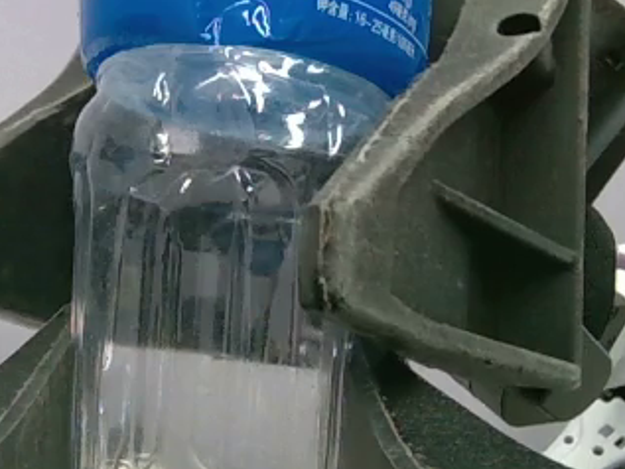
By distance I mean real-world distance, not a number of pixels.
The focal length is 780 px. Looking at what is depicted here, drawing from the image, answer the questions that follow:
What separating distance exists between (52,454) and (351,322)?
0.045 metres

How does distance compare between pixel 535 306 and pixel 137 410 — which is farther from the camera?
pixel 535 306

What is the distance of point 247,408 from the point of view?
11.2 cm

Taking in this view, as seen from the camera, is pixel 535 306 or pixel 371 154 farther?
pixel 535 306

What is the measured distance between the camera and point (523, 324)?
0.463ft

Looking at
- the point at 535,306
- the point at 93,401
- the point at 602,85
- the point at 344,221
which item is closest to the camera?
the point at 344,221

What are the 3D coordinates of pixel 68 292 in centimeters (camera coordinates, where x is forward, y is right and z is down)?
(15.8, -5.1, 1.2)

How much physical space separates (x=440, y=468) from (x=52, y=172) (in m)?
0.106

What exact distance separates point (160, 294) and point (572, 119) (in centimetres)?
8.8

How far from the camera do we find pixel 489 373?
12.3 centimetres

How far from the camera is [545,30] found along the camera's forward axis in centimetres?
14.0

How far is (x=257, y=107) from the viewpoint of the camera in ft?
0.354

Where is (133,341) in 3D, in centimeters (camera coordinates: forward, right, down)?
(11.2, -2.6, 1.6)

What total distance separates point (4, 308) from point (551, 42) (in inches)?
4.55

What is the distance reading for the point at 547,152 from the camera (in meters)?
0.151

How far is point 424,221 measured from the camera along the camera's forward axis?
116 mm

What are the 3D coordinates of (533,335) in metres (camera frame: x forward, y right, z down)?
(0.141, 0.039, 0.018)

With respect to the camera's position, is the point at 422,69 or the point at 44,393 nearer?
the point at 44,393

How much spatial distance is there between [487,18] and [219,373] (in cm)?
8.2

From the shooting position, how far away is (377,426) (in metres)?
0.089

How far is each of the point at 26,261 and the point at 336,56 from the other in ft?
0.246

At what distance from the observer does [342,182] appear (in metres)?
0.097

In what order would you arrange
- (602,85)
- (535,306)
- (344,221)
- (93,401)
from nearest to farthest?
(344,221) < (93,401) < (535,306) < (602,85)
